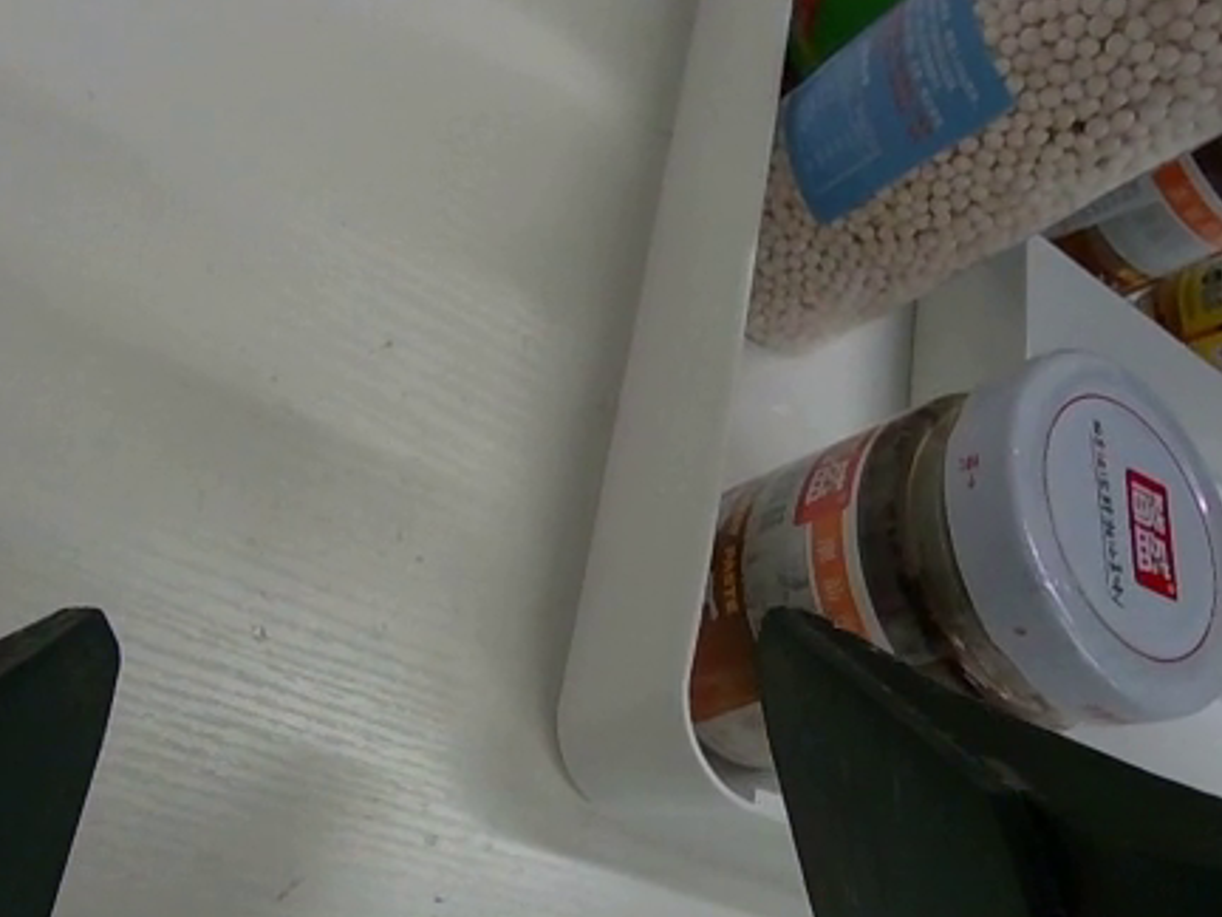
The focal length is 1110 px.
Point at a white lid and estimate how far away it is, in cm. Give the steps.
Pixel: (1093, 544)
Endpoints: (1029, 364), (1154, 716)
Size in pixels = √((1154 - 1029)² + (716 - 364)²) = 374 px
Real size ≈ 5.7 cm
Depth = focal length × real size / size in pixels = 1110 × 5.7 / 374 = 16.9 cm
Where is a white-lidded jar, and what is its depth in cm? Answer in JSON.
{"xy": [1025, 536], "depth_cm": 16.3}
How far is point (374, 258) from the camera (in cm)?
23.8
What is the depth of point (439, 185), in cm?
25.3
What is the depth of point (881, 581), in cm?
18.2
